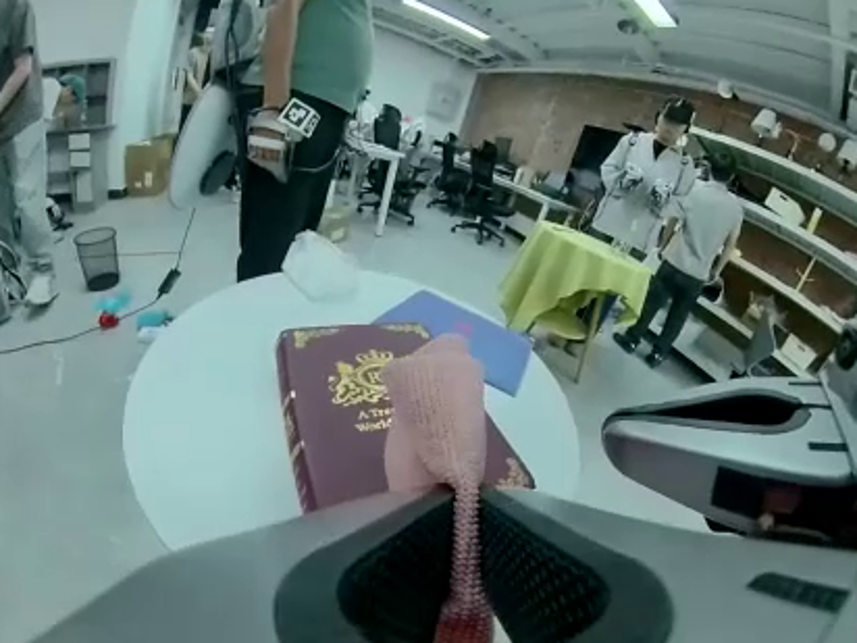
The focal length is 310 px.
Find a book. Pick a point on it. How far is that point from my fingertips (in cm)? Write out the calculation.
Where the fingertips would meet: at (482, 475), depth ~ 11.0 cm
Book: at (504, 352), depth ~ 45.1 cm
Ahead = object depth - fingertip depth = 45.1 - 11.0 = 34.1 cm
Right of the fingertips ~ 5.4 cm
Down from the fingertips ~ -2.2 cm
Distance = sqrt(ahead**2 + right**2 + down**2) = sqrt(34.1**2 + 5.4**2 + (-2.2)**2) = 34.6 cm
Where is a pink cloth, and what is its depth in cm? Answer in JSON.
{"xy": [439, 423], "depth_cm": 10.9}
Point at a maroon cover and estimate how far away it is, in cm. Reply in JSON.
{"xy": [333, 392], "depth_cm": 24.2}
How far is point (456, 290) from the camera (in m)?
2.33
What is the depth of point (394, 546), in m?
0.07
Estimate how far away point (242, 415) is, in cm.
24.0
